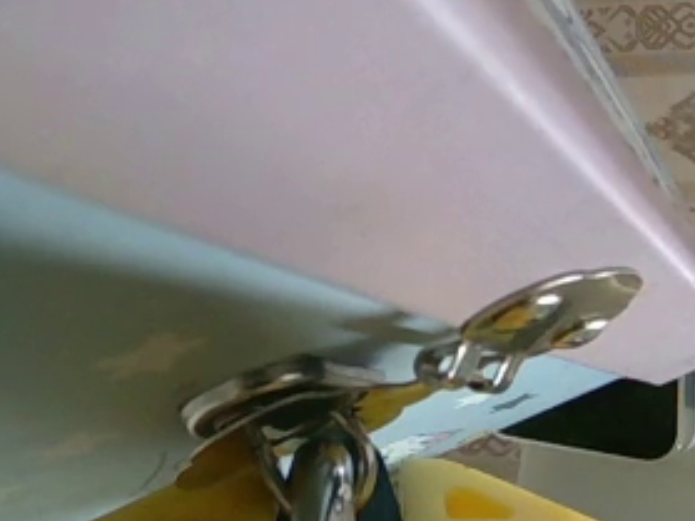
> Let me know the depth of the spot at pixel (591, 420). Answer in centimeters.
about 19.7 cm
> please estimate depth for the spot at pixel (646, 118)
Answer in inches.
about 26.2 in
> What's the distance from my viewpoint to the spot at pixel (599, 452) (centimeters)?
about 19.8 cm
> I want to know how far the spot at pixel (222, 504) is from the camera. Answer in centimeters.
about 8.5 cm
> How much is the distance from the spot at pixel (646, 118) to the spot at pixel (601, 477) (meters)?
about 0.503 m
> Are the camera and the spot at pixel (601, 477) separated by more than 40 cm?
no
